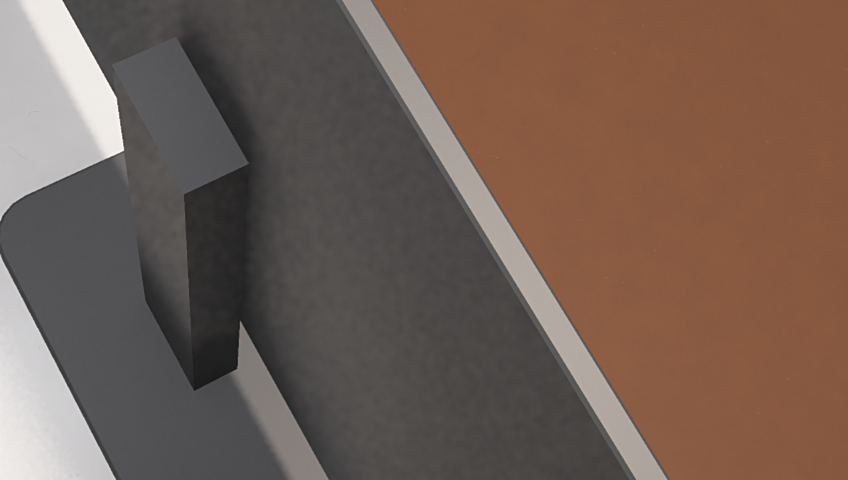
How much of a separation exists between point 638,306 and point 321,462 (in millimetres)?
1179

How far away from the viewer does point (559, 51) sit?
1.913 m

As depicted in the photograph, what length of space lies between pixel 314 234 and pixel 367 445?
0.370 feet

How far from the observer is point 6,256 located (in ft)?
2.507

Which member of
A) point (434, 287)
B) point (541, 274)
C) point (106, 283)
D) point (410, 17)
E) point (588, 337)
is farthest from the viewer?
point (410, 17)

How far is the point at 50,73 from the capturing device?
2.670ft

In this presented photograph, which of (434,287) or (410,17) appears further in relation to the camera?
(410,17)

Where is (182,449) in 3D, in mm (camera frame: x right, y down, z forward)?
(-122, 106, 742)

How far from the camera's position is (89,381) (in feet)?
2.452

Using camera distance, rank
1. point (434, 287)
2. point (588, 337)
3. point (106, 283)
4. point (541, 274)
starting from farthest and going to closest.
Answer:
point (588, 337)
point (106, 283)
point (434, 287)
point (541, 274)

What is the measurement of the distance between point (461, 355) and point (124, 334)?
1.331 ft

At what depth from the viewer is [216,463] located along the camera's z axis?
0.741m

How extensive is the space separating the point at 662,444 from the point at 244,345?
106.9 centimetres

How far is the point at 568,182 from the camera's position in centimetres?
185.0

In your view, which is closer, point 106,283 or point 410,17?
point 106,283

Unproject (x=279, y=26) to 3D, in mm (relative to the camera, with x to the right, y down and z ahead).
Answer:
(-40, -58, 401)

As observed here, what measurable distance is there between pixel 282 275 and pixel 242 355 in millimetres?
219

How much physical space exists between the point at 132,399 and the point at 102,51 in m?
0.178

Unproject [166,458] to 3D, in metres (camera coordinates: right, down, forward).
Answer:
(-0.130, 0.110, 0.739)

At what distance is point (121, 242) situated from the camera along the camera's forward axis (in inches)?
30.51

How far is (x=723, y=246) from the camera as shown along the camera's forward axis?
6.061 feet

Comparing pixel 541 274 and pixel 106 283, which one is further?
pixel 106 283

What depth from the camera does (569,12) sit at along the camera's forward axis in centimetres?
193.6
